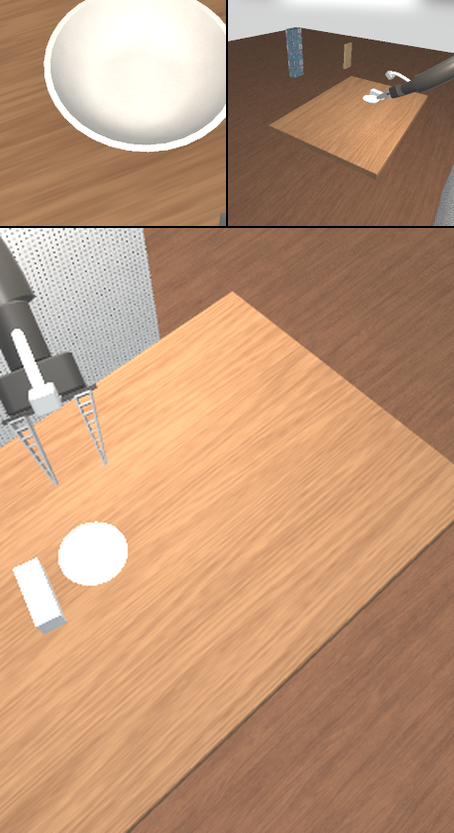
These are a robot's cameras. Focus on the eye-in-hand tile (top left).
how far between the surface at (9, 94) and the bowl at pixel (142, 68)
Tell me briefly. Around 2.8 in, point to point.
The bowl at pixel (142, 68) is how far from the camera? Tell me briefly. I'd estimate 8.6 in.
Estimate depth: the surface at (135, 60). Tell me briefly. Approximately 8.6 in.
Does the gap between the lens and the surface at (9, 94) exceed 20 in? Nope
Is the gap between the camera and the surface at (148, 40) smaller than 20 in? Yep
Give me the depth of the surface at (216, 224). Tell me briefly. I'd estimate 7.4 in.
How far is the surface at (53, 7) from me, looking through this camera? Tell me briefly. Looks like 9.5 in.
